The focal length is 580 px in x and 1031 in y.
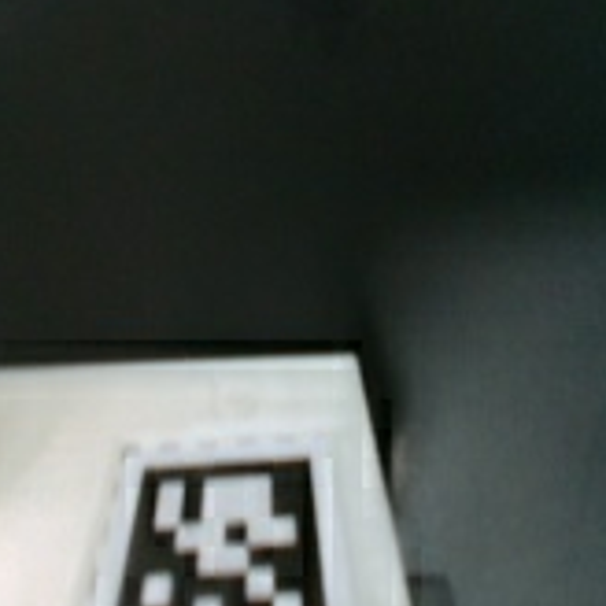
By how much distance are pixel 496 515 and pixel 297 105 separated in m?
0.049

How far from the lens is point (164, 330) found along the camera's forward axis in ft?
0.270

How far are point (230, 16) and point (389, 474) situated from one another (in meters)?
0.045

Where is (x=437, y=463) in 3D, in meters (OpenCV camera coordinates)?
(0.021, 0.014, 0.091)

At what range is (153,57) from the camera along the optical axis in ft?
0.243

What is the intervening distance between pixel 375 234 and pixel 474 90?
17mm

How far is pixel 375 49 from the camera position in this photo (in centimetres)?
7.7

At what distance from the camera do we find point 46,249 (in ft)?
0.257

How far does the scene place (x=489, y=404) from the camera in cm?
8.9

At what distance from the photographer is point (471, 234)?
8.3 cm

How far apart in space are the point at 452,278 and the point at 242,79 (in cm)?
3.4

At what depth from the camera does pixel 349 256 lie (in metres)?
0.082

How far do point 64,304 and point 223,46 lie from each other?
30mm

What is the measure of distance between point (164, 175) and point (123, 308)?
0.012 m

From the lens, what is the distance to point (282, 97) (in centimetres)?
7.7

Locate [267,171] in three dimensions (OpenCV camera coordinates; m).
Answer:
(-0.005, -0.010, 0.079)

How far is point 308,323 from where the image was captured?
84 mm

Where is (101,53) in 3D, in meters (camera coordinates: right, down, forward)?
(-0.026, -0.018, 0.074)
